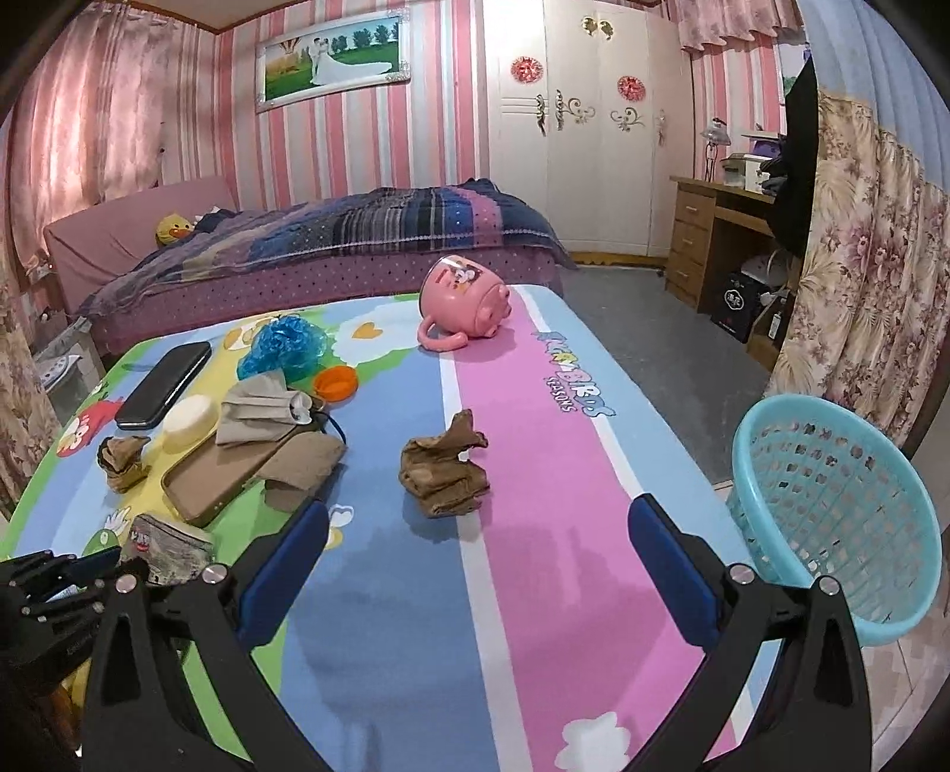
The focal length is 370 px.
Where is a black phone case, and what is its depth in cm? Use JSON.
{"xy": [193, 357], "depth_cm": 34.0}
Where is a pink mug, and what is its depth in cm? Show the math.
Location: (463, 299)
Endpoints: (419, 302), (510, 307)
Size in the image = √((510 - 419)² + (307 - 302)²) = 91 px
True size ≈ 9.1 cm
Distance from the camera = focal length × true size / size in the image = 370 × 9.1 / 91 = 37.0 cm
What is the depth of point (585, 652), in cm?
12.9
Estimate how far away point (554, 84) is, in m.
1.731
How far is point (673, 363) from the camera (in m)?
1.297
